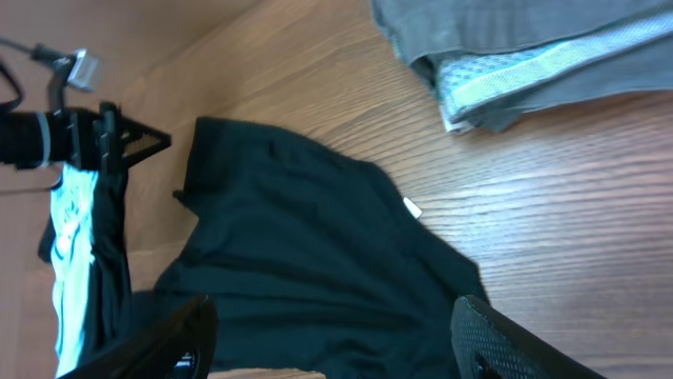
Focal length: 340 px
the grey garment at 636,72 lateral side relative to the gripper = right
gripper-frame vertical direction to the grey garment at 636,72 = up
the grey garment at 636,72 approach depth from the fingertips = 18.6 cm
